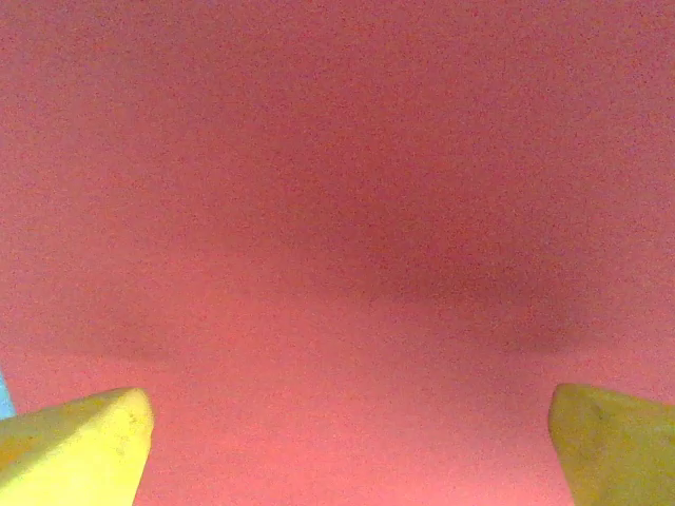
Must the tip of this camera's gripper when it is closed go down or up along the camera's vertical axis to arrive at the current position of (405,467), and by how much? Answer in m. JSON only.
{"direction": "down", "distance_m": 0.028}

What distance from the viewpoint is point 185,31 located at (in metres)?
0.077

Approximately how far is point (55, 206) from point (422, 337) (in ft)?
0.295

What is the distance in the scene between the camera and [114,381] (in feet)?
0.358

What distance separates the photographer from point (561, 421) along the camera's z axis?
0.293 ft

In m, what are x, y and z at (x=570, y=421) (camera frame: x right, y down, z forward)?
(0.048, 0.035, 0.086)

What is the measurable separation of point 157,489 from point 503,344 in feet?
0.365

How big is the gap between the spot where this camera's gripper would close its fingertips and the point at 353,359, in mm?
15

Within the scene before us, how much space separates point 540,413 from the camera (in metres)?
0.113

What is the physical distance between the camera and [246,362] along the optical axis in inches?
4.18

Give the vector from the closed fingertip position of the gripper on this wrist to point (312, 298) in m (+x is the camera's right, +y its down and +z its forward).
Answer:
(-0.008, -0.024, 0.006)

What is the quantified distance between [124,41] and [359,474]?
0.407 feet

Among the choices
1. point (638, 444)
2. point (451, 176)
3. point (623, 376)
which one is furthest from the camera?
point (623, 376)

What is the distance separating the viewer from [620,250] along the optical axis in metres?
0.094

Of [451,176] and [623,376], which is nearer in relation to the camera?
[451,176]

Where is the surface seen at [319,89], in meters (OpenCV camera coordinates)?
(-0.005, -0.032, 0.081)

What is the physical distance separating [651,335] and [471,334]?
45 mm

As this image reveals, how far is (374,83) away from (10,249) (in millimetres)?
90

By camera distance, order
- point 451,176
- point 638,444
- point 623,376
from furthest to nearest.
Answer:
point 623,376 > point 451,176 > point 638,444

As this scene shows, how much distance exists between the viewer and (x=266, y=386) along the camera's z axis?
0.109 metres

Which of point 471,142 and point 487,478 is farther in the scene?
point 487,478

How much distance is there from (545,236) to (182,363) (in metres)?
0.094

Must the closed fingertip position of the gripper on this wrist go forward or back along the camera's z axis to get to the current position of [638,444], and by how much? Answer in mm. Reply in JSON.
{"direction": "back", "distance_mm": 26}

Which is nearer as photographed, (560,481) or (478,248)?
(478,248)

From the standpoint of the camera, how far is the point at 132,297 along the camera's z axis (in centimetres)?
9.9

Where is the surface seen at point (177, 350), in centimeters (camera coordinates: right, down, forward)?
(-4.2, 2.5, 10.5)

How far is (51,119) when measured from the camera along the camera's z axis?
83 mm
